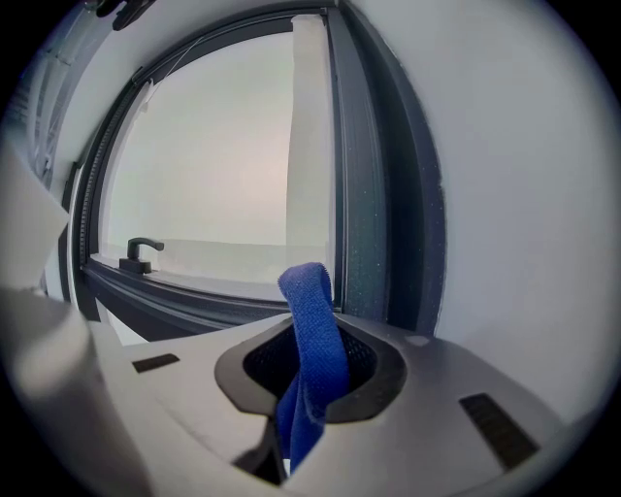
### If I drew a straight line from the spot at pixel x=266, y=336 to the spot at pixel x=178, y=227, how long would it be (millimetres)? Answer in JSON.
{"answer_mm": 245}

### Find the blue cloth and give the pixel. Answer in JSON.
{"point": [312, 329]}

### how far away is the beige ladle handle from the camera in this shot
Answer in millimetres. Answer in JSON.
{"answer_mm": null}

